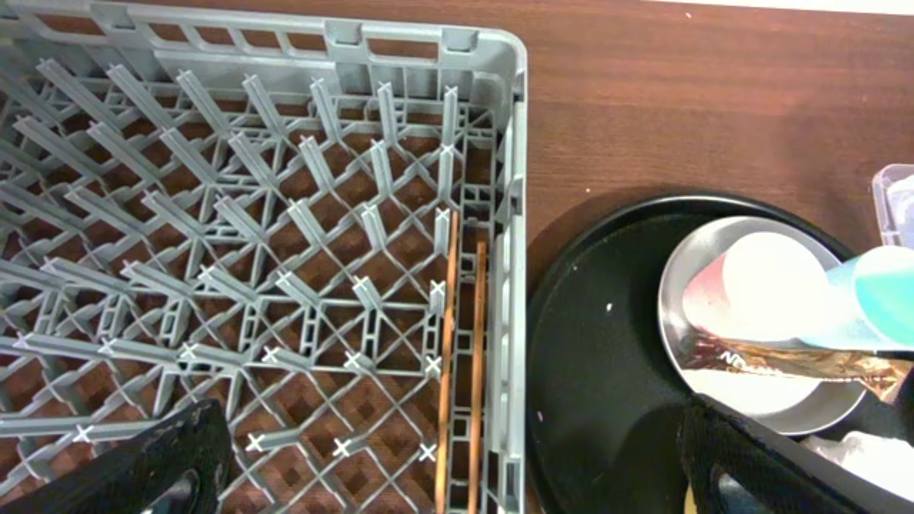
The round black tray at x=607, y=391 sits 32.9 cm from the gripper's fingertips.
